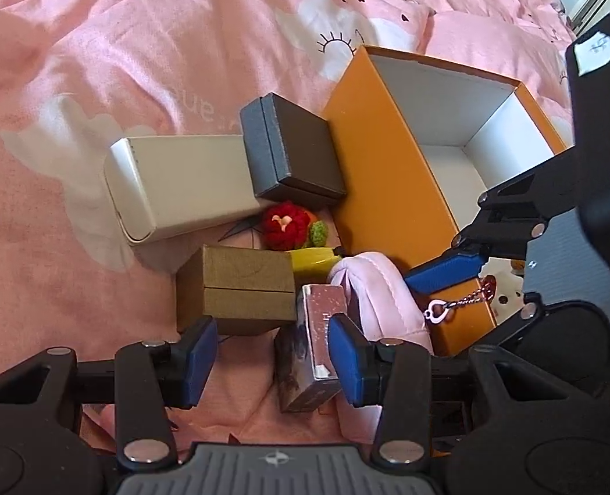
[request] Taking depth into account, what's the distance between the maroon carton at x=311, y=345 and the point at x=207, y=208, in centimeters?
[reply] 10.5 centimeters.
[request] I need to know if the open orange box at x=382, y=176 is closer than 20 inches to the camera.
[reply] Yes.
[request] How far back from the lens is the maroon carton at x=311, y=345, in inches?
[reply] 9.0 inches.
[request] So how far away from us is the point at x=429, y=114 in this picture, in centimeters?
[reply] 40.6 centimeters.
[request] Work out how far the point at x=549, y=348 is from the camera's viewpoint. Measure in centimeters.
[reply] 12.7 centimeters.
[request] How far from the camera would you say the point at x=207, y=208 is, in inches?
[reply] 10.4 inches.
